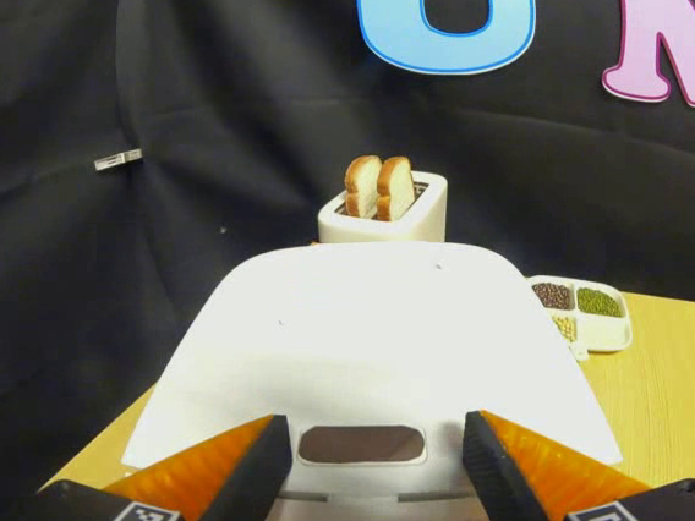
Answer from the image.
1. Does the camera see the spot at [180, 296] at a greater distance than the closed rice cooker at [371, 362]?
a) Yes
b) No
a) Yes
2. Does the camera see the spot at [42, 360] at a greater distance than the spot at [461, 336]?
a) No
b) Yes
b) Yes
3. Does the camera see the spot at [536, 483] at a greater distance than the spot at [417, 347]?
a) No
b) Yes
a) No
4. Does the camera see the spot at [618, 209] at a greater distance than the spot at [121, 377]?
a) No
b) Yes
a) No
5. How far would I have to move to get from the spot at [121, 377] to the closed rice cooker at [371, 362] in a straight line?
a) 855 millimetres
b) 1691 millimetres
a) 855 millimetres
6. distance the spot at [180, 296] and the spot at [42, 360]
a) 89 millimetres
b) 394 millimetres
c) 187 millimetres
d) 827 millimetres
b) 394 millimetres
